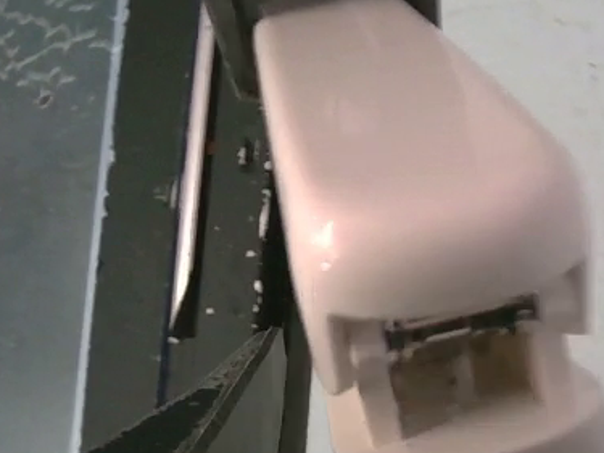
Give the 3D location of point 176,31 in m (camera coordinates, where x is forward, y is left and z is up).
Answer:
(0.418, 0.070, 0.111)

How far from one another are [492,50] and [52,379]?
1.042ft

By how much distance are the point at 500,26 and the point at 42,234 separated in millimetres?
310

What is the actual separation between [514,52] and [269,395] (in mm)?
224

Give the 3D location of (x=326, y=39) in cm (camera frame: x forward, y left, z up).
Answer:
(10.0, -0.4, 2.6)

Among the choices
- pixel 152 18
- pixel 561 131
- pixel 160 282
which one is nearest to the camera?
pixel 561 131

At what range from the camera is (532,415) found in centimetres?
6.4

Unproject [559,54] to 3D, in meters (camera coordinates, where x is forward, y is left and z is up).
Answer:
(0.287, -0.109, 0.073)

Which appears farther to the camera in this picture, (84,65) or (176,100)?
(84,65)

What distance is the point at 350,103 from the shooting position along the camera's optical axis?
0.244 ft

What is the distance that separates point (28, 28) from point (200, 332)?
26.6 cm

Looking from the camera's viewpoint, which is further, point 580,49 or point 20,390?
point 20,390

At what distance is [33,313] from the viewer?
0.46m

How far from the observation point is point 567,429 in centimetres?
6.3

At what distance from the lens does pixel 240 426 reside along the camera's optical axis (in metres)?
0.10

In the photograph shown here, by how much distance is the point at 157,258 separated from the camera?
15.62 inches

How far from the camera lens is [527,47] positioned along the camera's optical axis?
0.970ft

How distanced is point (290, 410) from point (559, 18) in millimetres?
219

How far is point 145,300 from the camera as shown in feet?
1.30

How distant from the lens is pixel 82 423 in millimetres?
410

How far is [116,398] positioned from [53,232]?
0.392ft

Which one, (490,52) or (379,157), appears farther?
(490,52)

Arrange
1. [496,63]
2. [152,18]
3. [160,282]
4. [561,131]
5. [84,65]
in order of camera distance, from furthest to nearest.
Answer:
[84,65] > [152,18] > [160,282] > [496,63] > [561,131]
